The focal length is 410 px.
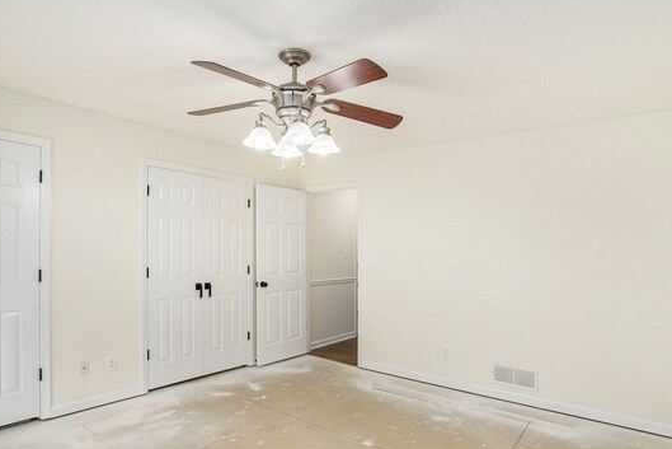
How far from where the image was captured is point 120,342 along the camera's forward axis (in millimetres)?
3501

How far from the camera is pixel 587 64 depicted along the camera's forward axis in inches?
96.0

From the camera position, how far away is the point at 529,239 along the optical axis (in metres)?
3.69

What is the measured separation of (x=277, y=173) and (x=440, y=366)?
9.29 ft

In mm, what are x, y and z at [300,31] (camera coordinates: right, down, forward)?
(-180, -962, 2087)

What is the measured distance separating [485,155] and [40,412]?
4275 millimetres

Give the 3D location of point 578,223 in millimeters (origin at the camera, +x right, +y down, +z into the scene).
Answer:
(1992, -6, 3447)

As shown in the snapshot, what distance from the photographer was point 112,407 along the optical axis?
3310 mm

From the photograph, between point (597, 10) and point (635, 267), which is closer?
point (597, 10)

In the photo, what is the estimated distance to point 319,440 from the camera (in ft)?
9.30

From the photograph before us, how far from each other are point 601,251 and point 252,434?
9.97 feet

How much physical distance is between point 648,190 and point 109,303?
4389 millimetres

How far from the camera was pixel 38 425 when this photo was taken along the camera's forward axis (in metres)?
2.93

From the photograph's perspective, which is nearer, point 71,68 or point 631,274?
point 71,68

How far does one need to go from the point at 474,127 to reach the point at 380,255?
1.67m

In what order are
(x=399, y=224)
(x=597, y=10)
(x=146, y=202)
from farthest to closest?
(x=399, y=224) > (x=146, y=202) > (x=597, y=10)

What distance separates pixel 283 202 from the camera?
16.2 ft

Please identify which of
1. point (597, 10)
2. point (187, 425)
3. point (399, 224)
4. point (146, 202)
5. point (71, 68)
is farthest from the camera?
point (399, 224)

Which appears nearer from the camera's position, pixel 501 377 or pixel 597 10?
pixel 597 10

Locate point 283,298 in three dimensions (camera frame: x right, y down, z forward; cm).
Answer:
(-63, 89, 490)

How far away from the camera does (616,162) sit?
3.31 meters

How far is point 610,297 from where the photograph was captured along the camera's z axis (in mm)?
3307

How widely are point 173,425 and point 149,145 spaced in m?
2.39
